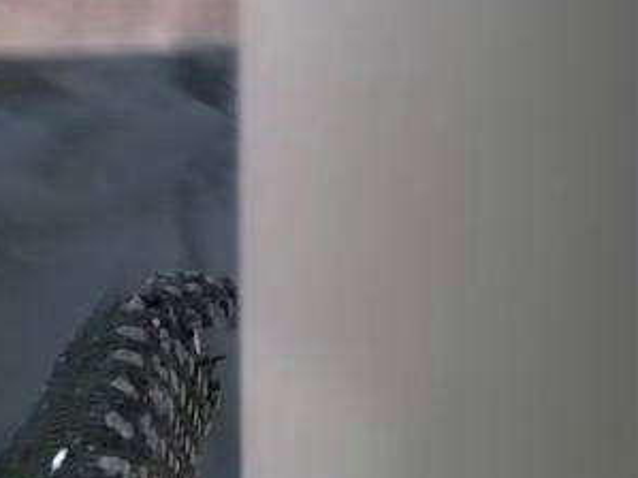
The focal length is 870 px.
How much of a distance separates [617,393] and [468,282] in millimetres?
12

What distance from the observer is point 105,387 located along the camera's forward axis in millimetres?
69

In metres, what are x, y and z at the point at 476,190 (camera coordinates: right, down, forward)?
(0.009, -0.003, 0.052)

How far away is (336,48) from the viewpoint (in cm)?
5.5

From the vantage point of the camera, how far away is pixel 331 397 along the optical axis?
62 millimetres

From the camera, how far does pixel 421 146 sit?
0.053 meters

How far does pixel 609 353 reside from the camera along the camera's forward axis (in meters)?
0.053

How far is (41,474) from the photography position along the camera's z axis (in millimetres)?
63

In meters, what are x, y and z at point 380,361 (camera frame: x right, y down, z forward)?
(0.004, 0.008, 0.060)

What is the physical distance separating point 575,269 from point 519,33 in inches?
0.56

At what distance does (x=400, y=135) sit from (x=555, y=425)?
0.84 inches

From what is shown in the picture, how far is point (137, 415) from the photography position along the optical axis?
68 millimetres

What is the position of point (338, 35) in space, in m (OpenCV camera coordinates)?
(0.001, -0.013, 0.055)

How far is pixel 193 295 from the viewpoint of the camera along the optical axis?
89 millimetres

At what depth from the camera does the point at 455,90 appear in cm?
5.1
